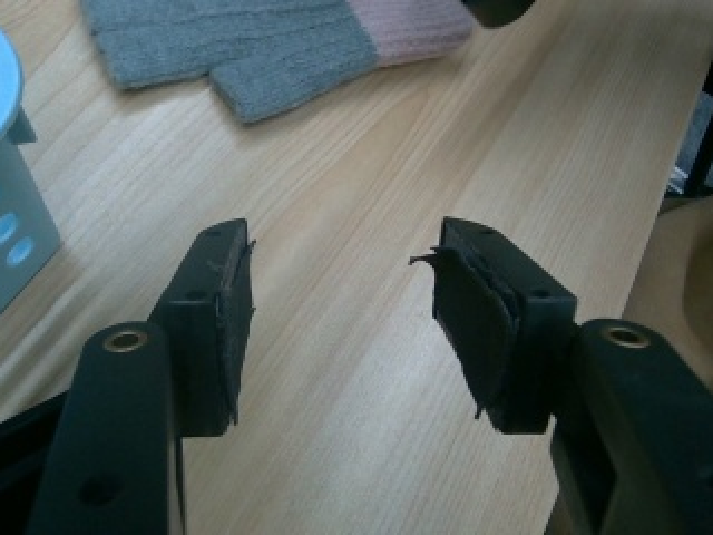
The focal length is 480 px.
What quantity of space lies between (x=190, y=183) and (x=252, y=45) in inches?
2.67

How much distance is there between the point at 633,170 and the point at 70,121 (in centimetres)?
24.8

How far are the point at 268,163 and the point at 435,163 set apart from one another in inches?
2.81

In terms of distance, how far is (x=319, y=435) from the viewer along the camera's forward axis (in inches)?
6.01

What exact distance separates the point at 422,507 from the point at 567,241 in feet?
0.412

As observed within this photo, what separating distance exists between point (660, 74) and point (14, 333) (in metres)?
0.328

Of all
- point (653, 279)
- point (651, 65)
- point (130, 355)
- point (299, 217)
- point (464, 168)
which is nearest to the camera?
point (130, 355)

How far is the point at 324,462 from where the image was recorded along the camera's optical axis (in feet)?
0.493

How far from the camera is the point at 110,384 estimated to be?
0.062 metres

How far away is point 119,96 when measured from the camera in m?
0.172

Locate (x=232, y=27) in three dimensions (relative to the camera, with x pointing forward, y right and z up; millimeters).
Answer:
(193, -51, 98)

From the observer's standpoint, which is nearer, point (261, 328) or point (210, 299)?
point (210, 299)

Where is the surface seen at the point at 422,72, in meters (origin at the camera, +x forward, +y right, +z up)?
(0.224, 0.030, 0.089)

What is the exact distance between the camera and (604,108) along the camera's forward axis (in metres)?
0.254

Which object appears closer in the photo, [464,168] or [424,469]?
[424,469]

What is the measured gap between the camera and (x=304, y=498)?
0.475 feet

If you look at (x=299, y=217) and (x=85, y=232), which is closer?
(x=85, y=232)

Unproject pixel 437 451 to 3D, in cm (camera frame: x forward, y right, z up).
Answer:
(16.4, 2.7, -6.1)

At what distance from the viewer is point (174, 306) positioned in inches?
2.94

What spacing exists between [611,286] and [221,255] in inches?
7.15

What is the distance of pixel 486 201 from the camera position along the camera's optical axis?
209 mm

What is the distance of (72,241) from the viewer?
0.148 metres

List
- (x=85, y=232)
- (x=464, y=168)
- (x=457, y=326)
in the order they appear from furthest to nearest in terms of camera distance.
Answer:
(x=464, y=168) > (x=85, y=232) > (x=457, y=326)
